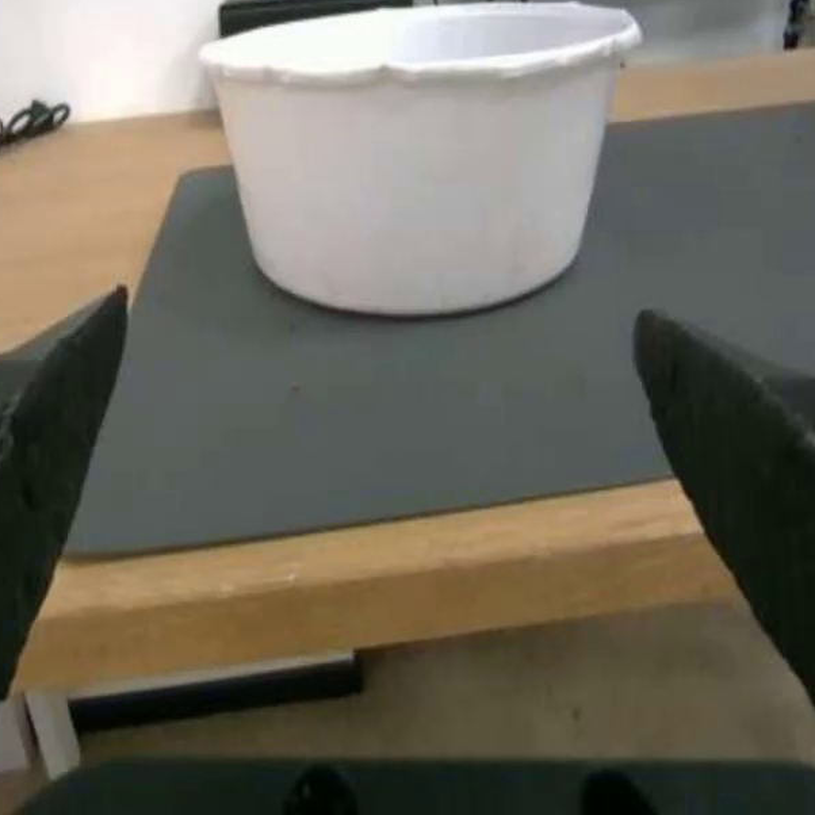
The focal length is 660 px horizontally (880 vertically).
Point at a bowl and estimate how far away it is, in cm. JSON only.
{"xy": [420, 152], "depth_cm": 29.2}
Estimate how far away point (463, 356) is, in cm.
30.4
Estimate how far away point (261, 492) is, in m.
0.242
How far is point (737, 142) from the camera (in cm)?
52.8
